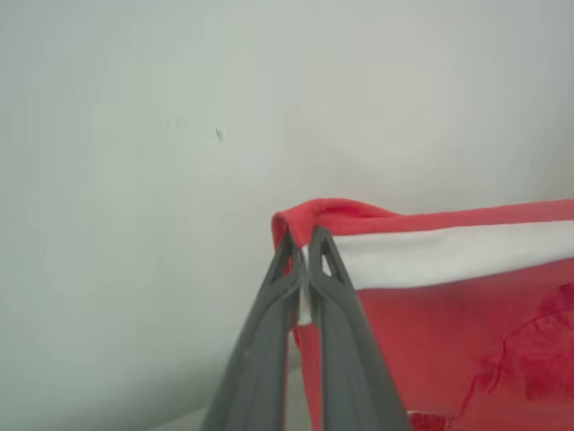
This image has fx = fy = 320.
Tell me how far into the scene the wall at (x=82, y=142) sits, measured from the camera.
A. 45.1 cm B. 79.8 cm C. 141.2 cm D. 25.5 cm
D
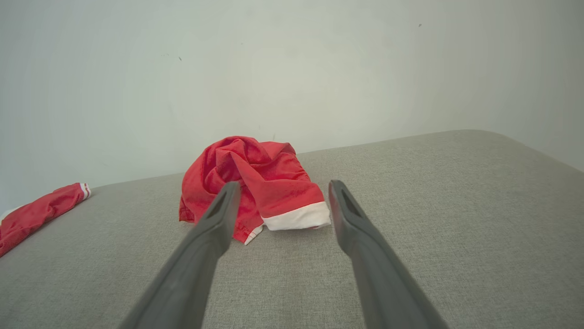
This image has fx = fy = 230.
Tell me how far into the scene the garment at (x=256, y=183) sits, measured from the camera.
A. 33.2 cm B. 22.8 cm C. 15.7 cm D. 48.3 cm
B
